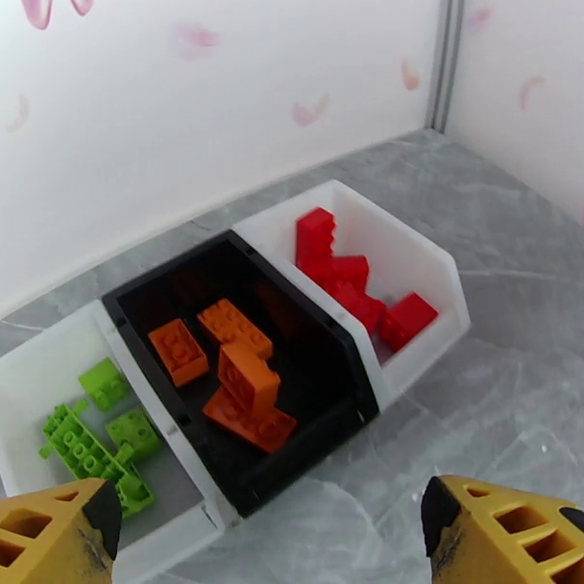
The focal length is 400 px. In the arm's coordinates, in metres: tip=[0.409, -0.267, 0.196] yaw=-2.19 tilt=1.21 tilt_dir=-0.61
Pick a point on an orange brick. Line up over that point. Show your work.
Orange brick: pixel (267, 432)
Going straight down, the gripper lands at: (282, 563)
Error right in the picture ≈ -0.010 m
Error up in the picture ≈ 0.096 m
Picture right, in the arm's axes = (cos(yaw), sin(yaw)) = (cos(-2.19), sin(-2.19)) = (-0.580, -0.814)
Picture up, in the arm's axes = (-sin(yaw), cos(yaw)) = (0.814, -0.580)
Move = error right × picture right + error up × picture up = -0.010 × (-0.580, -0.814) + 0.096 × (0.814, -0.580) = (0.084, -0.048) m
Target = tip + move = (0.409, -0.267) + (0.084, -0.048) = (0.493, -0.315) m
Distance to move = √(0.084² + (-0.048)²) = 0.097 m
Lined up before the move (within 0.02 m)? 0.097 ≥ 0.02, so no
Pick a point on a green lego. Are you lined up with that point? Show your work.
Green lego: pixel (102, 381)
Going straight down, the gripper lands at: (282, 563)
Error right in the picture ≈ -0.138 m
Error up in the picture ≈ 0.124 m
Picture right, in the arm's axes = (cos(yaw), sin(yaw)) = (cos(-2.19), sin(-2.19)) = (-0.580, -0.814)
Picture up, in the arm's axes = (-sin(yaw), cos(yaw)) = (0.814, -0.580)
Move = error right × picture right + error up × picture up = -0.138 × (-0.580, -0.814) + 0.124 × (0.814, -0.580) = (0.181, 0.040) m
Target = tip + move = (0.409, -0.267) + (0.181, 0.040) = (0.590, -0.227) m
Distance to move = √(0.181² + 0.040²) = 0.185 m
Lined up (within 0.02 m)? 0.185 ≥ 0.02, so no
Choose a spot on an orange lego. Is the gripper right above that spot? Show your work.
Orange lego: pixel (177, 348)
Going straight down, the gripper lands at: (282, 563)
Error right in the picture ≈ -0.083 m
Error up in the picture ≈ 0.161 m
Picture right, in the arm's axes = (cos(yaw), sin(yaw)) = (cos(-2.19), sin(-2.19)) = (-0.580, -0.814)
Picture up, in the arm's axes = (-sin(yaw), cos(yaw)) = (0.814, -0.580)
Move = error right × picture right + error up × picture up = -0.083 × (-0.580, -0.814) + 0.161 × (0.814, -0.580) = (0.179, -0.026) m
Target = tip + move = (0.409, -0.267) + (0.179, -0.026) = (0.588, -0.293) m
Distance to move = √(0.179² + (-0.026)²) = 0.181 m
Lined up (within 0.02 m)? 0.181 ≥ 0.02, so no
